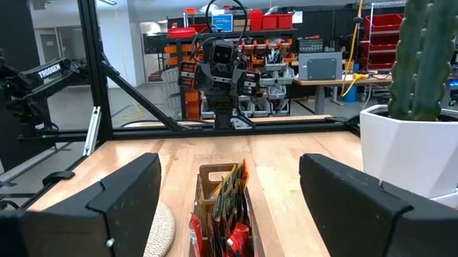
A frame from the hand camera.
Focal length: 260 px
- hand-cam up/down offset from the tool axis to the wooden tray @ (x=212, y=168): down: 0.162 meters
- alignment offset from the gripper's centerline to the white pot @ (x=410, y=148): right: 0.283 meters and down: 0.118 meters
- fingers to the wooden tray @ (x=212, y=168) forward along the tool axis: 0.247 meters
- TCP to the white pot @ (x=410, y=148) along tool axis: 0.229 meters
